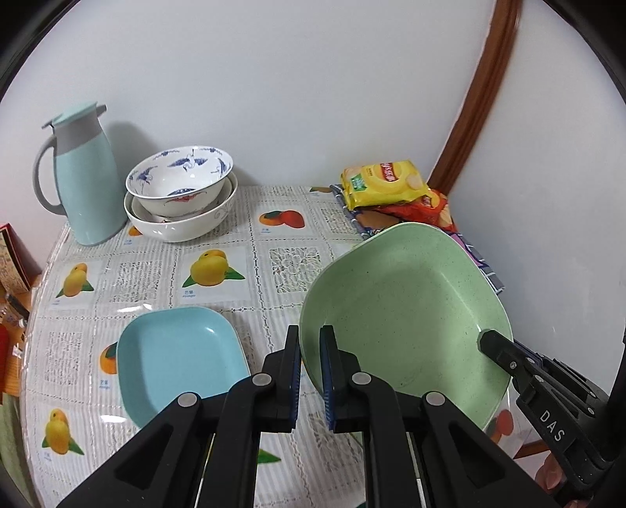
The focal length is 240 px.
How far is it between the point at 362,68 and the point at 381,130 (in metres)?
0.17

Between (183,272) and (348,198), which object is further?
(348,198)

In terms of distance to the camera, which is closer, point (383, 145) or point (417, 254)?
point (417, 254)

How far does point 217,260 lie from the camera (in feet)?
1.08

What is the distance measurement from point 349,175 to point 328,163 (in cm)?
7.5

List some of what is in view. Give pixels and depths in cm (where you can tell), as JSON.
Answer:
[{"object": "light blue square plate", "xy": [180, 356], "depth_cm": 23.0}, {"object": "pale blue thermos jug", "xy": [84, 183]}, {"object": "speckled green square plate", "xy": [403, 296], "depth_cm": 16.0}]

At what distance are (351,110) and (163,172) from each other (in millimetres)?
397

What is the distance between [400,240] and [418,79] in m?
0.51

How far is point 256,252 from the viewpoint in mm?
360

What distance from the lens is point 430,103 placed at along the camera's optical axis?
1.426 ft

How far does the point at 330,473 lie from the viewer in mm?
190

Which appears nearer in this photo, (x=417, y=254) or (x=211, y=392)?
(x=417, y=254)

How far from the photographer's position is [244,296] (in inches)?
12.27

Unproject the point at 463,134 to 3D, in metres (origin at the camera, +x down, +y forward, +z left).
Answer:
(-0.380, 0.481, -0.424)

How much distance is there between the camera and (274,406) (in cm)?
6.9

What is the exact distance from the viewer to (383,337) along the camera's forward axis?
0.15 metres

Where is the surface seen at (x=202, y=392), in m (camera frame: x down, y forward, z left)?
(0.127, 0.213, 0.112)

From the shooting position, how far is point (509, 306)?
0.46 m
